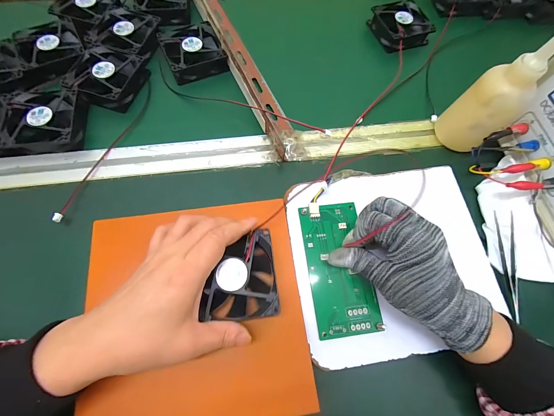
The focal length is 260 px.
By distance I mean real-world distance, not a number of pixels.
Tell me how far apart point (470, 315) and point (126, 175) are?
1.248 feet

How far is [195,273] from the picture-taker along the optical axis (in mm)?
204

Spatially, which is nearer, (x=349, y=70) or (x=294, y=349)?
(x=294, y=349)

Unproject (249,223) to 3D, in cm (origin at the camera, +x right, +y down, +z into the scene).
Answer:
(-2.6, 1.4, 24.7)

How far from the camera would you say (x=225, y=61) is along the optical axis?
0.383m

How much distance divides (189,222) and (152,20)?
1.124 ft

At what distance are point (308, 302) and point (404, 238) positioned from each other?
112mm

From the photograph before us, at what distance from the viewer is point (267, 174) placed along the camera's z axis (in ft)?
1.104

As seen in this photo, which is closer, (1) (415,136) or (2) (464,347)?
(2) (464,347)

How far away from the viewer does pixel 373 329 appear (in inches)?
10.15

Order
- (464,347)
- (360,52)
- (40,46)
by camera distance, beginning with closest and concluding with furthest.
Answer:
(464,347)
(40,46)
(360,52)

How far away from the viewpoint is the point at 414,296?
21.8cm

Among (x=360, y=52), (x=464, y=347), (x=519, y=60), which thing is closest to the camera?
(x=464, y=347)

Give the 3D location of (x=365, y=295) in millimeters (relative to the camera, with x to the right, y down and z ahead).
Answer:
(90, 88, 268)

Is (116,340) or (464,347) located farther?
(464,347)

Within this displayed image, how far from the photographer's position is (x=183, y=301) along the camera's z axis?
198 millimetres

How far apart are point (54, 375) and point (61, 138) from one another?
10.11 inches

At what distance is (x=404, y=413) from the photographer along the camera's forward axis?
10.67 inches

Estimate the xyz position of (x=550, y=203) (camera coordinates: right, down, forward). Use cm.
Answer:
(31.5, -0.6, 30.5)

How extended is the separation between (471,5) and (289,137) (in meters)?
0.424

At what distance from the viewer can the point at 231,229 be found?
0.747ft

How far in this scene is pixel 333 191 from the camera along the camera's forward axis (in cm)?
30.7

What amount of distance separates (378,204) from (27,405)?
1.043ft
